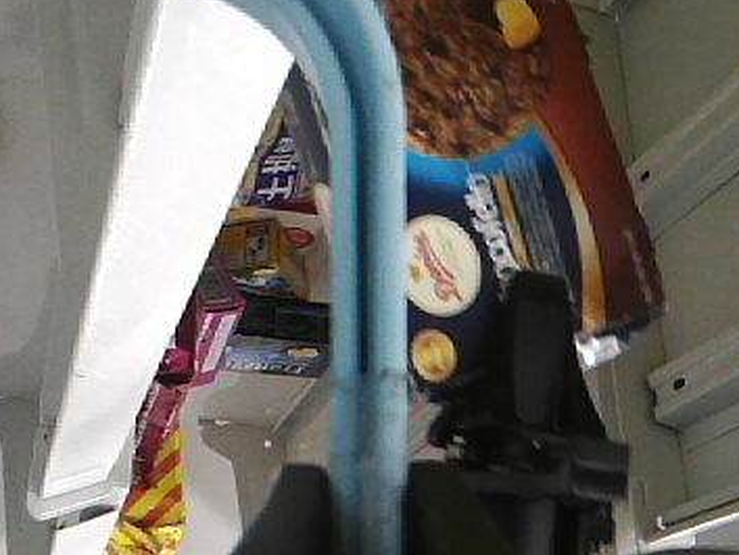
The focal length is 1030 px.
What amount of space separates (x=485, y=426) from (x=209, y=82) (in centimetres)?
21.3

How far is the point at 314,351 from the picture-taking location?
0.855 metres

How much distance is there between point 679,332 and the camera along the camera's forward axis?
0.554m

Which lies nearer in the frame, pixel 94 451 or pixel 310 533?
pixel 310 533

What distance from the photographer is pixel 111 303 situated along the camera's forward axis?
10.97 inches

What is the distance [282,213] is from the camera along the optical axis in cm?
78.9

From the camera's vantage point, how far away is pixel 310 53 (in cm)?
10.8

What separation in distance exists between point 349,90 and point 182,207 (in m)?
0.146

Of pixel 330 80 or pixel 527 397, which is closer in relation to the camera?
pixel 330 80

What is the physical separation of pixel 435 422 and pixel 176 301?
0.145 meters

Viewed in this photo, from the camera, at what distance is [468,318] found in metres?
0.413

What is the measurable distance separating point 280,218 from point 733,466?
413mm

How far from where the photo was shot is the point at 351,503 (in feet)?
0.341

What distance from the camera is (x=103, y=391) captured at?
1.083 feet

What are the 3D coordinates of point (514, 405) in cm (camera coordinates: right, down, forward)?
(5.4, 4.8, 38.2)

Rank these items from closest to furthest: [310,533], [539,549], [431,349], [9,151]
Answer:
1. [310,533]
2. [539,549]
3. [431,349]
4. [9,151]

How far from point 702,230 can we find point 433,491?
1.568 ft

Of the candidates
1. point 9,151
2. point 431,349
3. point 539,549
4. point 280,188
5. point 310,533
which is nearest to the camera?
point 310,533

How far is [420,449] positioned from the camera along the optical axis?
0.447 metres

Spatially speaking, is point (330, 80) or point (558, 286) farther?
point (558, 286)

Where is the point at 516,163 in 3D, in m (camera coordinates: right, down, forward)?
(0.069, -0.053, 0.481)

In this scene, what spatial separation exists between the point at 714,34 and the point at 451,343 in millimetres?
277

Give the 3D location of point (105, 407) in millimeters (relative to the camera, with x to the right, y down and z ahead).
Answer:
(-88, 44, 346)
